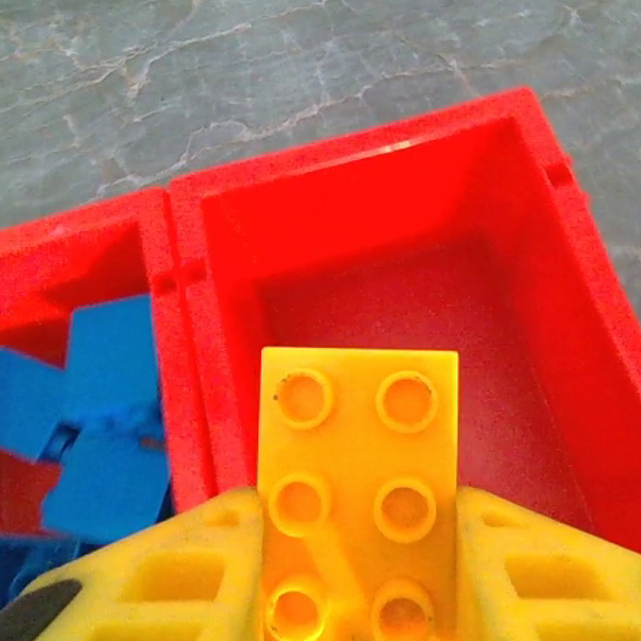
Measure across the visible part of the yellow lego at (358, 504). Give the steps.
Actual size ≈ 2.8 cm
Edge pixels: (264, 503), (453, 506)
Size in pixels = √((453 − 264)² + (506 − 503)²) = 189 px
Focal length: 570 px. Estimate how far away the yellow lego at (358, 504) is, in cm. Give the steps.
Depth = focal length × actual size ÷ size in pixels = 570 × 2.8 ÷ 189 = 8.4 cm
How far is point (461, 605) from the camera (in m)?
0.074
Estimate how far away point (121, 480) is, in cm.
18.9
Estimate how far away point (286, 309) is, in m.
0.239
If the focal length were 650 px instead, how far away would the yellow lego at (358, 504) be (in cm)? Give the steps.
Depth = focal length × actual size ÷ size in pixels = 650 × 2.8 ÷ 189 = 9.6 cm
